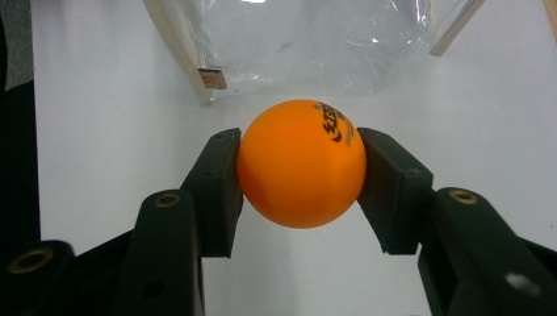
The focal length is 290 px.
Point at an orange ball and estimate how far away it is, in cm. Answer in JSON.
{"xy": [300, 167], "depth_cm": 8.3}
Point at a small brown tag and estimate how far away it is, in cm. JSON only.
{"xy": [212, 75], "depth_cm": 21.6}
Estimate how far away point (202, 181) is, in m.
0.075
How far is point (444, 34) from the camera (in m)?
0.241
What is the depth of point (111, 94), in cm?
27.4
